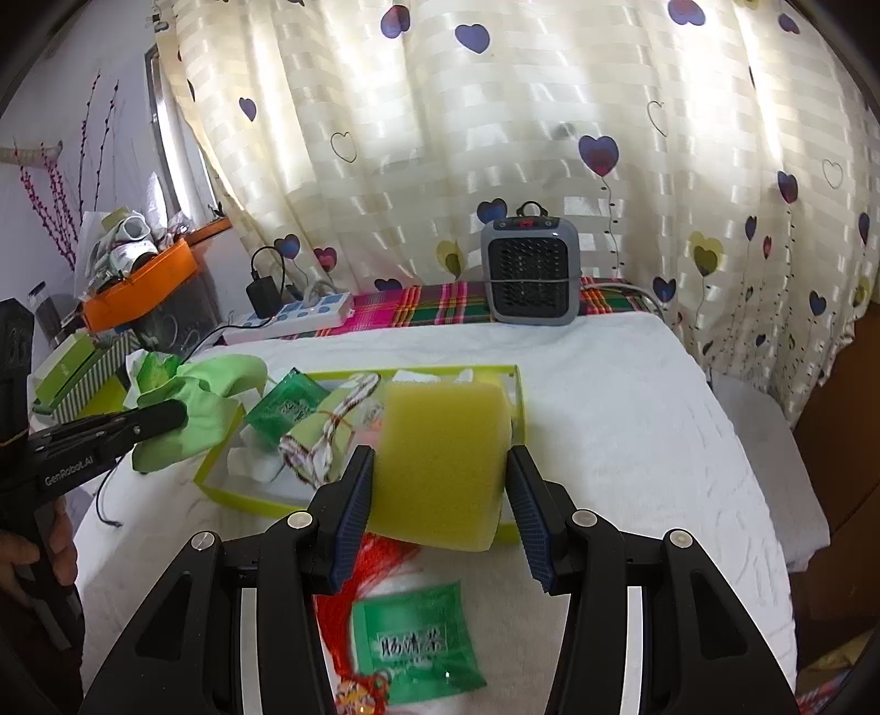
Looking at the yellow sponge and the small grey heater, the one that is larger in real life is the small grey heater.
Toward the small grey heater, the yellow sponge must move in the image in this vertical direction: up.
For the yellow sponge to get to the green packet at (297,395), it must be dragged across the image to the left.
